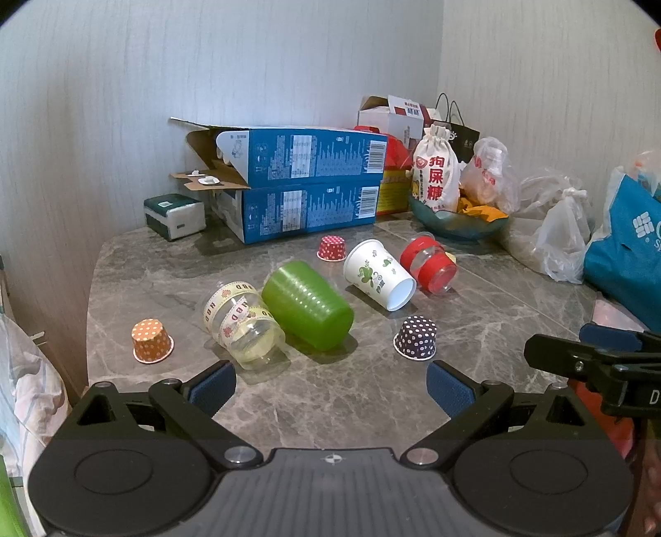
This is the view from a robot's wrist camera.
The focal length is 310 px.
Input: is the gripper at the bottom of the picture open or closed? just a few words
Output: it's open
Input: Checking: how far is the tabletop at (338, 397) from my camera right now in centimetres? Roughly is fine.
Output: 28cm
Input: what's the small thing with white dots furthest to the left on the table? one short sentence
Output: it's an orange paper baking cup with white polka dots.
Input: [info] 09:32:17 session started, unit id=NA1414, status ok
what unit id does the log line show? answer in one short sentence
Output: the unit id in the log is NA1414.
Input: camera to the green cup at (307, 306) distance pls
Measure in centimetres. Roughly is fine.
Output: 31cm
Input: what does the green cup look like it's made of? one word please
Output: plastic
